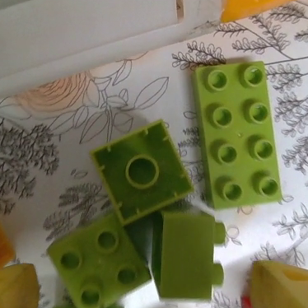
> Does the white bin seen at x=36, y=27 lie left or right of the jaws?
left
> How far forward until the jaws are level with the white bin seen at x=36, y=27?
0.045 metres
